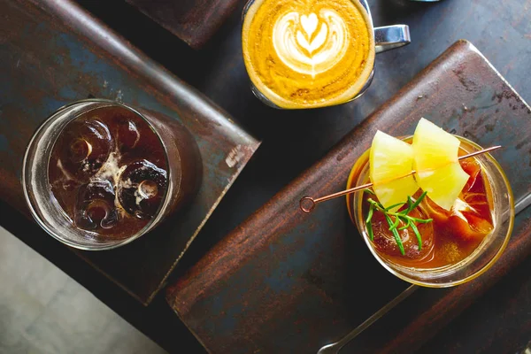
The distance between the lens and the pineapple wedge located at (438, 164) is 0.365 metres.
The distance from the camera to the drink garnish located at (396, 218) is 0.374 metres.
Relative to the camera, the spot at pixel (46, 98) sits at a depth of 0.457 metres.
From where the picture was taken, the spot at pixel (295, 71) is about 0.428 metres away.
